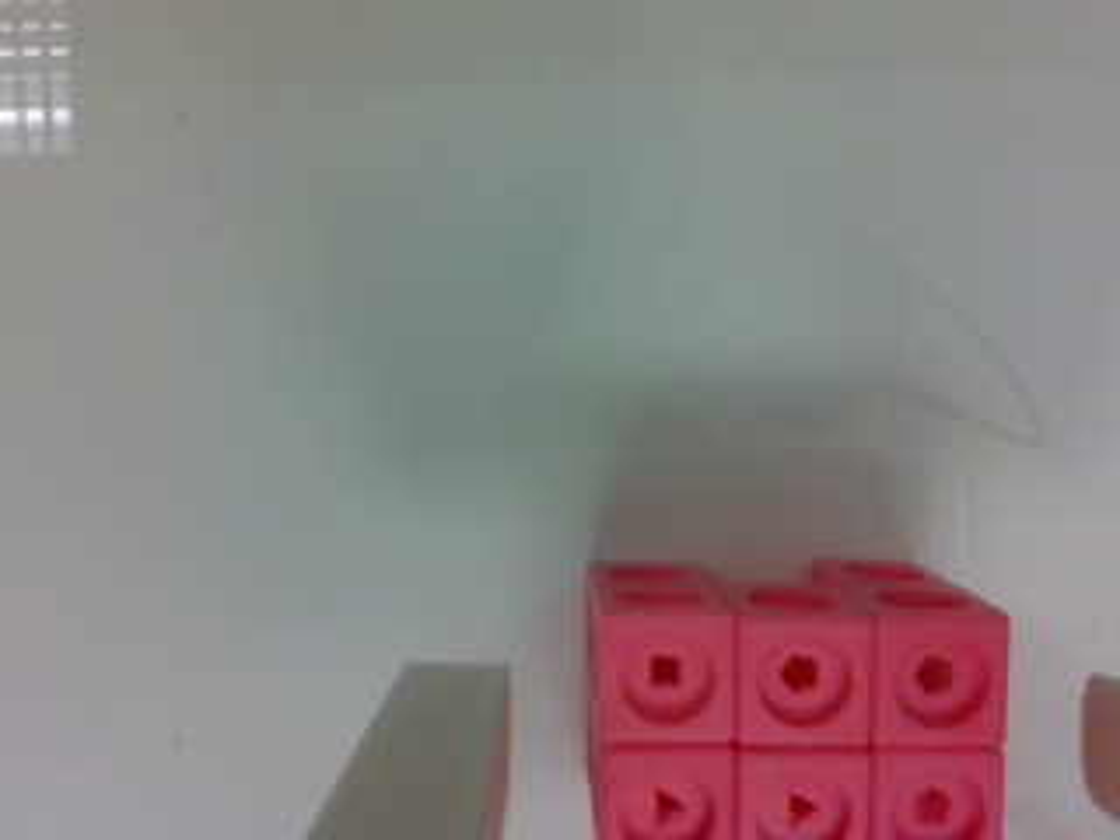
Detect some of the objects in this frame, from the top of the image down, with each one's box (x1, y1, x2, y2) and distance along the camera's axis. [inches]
pink linking cube block: [812, 556, 945, 588], 7.2 in
pink linking cube block: [588, 564, 735, 746], 6.2 in
pink linking cube block: [724, 584, 872, 746], 6.2 in
pink linking cube block: [850, 584, 1012, 746], 6.2 in
pink linking cube block: [595, 746, 735, 840], 6.2 in
pink linking cube block: [872, 749, 1004, 840], 6.3 in
pink linking cube block: [735, 749, 872, 840], 6.3 in

